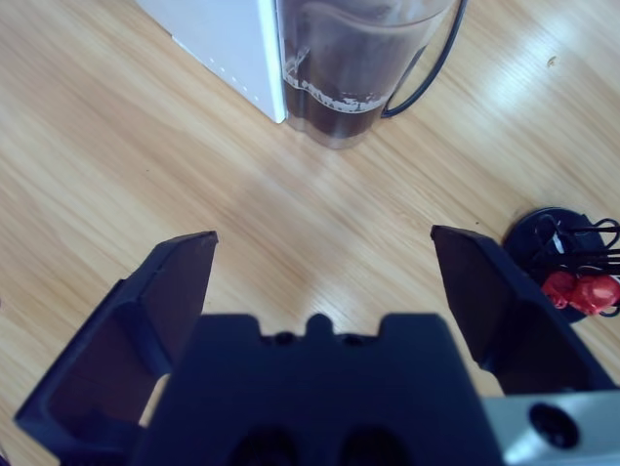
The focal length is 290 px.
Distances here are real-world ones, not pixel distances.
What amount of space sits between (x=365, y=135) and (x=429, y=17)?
13.6 cm

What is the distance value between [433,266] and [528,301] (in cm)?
19.7

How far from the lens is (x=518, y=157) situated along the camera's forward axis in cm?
27.8

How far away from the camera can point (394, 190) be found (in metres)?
0.268

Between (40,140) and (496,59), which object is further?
(496,59)

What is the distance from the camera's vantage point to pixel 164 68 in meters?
0.268

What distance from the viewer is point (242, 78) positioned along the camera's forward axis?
232 mm

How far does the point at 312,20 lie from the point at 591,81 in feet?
1.099

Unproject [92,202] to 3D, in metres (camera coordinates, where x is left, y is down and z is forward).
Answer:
(0.186, -0.026, 0.253)

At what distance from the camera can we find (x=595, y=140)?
0.284 metres

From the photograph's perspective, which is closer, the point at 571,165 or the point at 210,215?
the point at 210,215

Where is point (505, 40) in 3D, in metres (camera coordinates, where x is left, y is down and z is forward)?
(-0.196, -0.193, 0.289)

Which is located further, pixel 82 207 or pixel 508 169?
pixel 508 169

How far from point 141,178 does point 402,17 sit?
0.234 m

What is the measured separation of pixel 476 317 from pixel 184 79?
0.961ft

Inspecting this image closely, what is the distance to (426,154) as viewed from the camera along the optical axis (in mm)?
273

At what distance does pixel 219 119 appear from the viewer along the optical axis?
0.873 ft

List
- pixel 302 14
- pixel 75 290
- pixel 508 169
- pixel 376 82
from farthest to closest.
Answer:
pixel 508 169
pixel 75 290
pixel 376 82
pixel 302 14

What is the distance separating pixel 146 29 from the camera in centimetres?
27.1

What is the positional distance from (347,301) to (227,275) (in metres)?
0.108

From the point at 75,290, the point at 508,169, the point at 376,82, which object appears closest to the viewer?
the point at 376,82

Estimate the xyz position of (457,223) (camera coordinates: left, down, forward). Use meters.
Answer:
(-0.138, -0.009, 0.269)

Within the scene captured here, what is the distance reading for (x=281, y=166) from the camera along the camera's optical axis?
26.5cm
